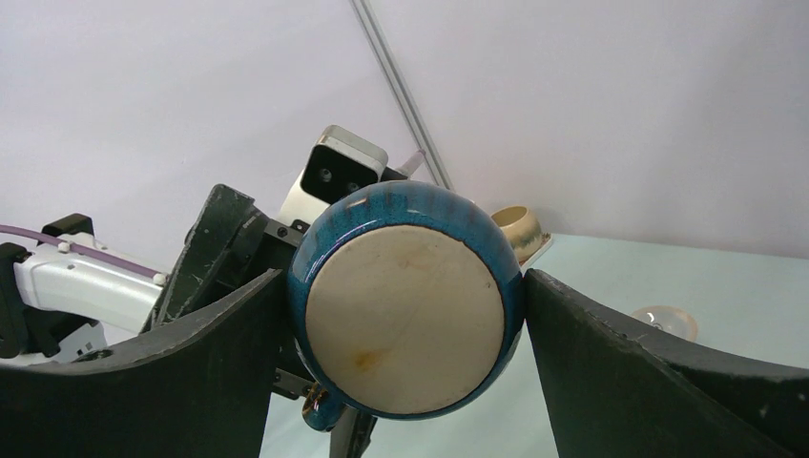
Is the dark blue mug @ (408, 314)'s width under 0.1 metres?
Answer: Yes
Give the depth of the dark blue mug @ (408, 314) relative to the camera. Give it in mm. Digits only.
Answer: 120
